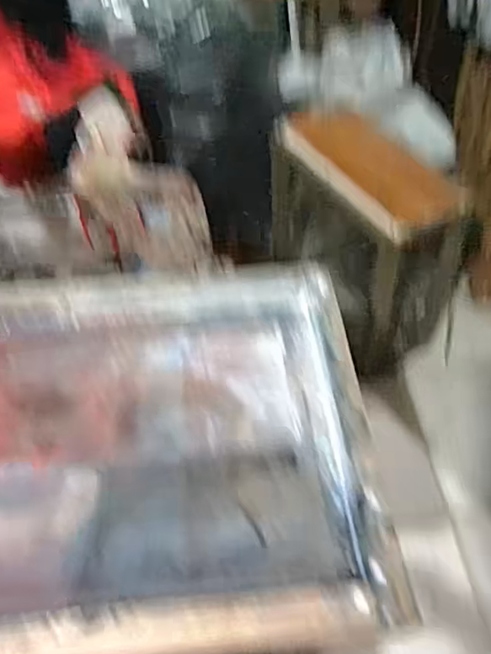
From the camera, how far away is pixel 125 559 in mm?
603

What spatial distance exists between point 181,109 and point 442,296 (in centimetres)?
84.6

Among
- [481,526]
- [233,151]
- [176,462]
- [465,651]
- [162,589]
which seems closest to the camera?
[162,589]

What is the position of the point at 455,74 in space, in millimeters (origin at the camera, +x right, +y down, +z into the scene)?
(608, -733, 1650)

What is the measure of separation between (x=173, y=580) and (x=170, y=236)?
0.509m

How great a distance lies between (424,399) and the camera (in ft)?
5.031

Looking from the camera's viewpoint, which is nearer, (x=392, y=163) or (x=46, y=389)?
(x=46, y=389)

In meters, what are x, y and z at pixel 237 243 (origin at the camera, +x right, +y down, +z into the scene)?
(-0.023, -0.252, 1.738)

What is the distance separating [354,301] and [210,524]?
1.057 metres

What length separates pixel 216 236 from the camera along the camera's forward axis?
1.711 meters

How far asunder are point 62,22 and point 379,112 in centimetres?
87.1

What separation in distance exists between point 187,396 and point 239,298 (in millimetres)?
198

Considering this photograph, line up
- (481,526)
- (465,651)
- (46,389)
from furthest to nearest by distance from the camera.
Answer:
(481,526), (465,651), (46,389)

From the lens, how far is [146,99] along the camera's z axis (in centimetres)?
146.0

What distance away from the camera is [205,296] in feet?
2.772

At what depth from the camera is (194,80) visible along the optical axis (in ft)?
4.782

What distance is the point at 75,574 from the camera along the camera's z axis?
59.3 centimetres

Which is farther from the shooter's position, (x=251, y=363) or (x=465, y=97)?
(x=465, y=97)

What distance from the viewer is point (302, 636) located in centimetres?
53.5

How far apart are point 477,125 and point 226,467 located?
4.456 feet

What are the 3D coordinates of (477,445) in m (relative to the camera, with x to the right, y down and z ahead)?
(0.612, 0.314, 1.512)

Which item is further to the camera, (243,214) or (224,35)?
(243,214)

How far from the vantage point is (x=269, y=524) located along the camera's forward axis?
62.5 centimetres
